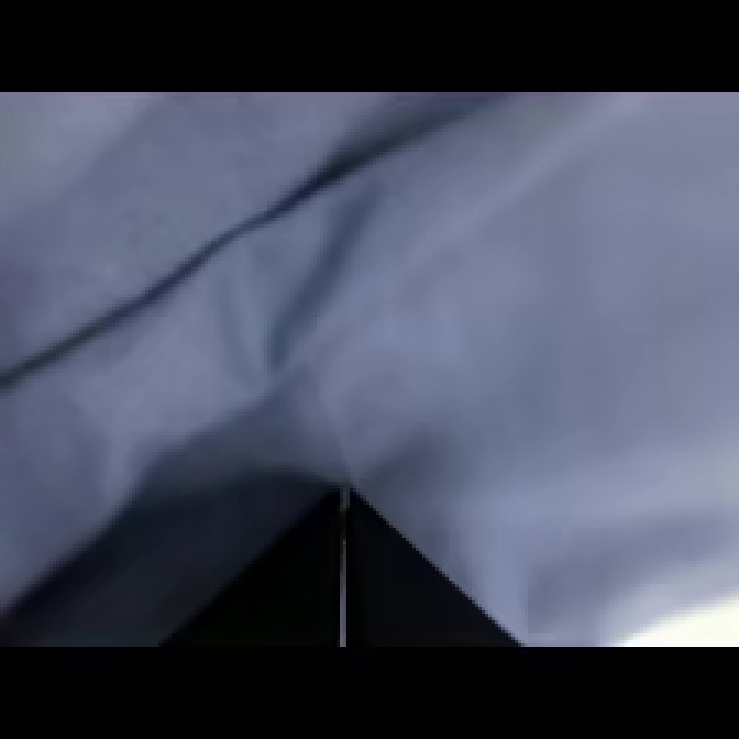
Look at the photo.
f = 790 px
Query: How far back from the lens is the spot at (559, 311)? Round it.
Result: Maybe 6 in.
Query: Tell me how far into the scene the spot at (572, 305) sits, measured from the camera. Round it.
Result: Approximately 6 in.
